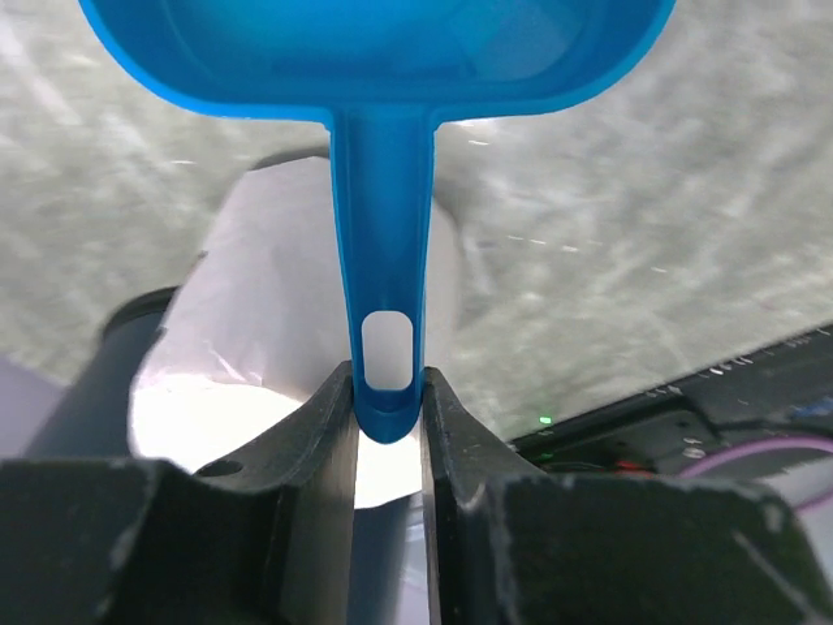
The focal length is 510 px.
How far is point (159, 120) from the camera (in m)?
0.216
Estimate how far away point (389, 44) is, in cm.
10.3
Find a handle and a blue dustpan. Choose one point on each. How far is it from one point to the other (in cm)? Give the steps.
Handle: pixel (380, 146), depth: about 9.7 cm
Blue dustpan: pixel (380, 70), depth: about 10.4 cm
Gap across the image: about 1.8 cm
Depth gap = 10.4 - 9.7 = 0.7 cm
Distance = sqrt(gap across the image^2 + depth gap^2) = sqrt(1.8^2 + 0.7^2) = 1.9 cm
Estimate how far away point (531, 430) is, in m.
0.348
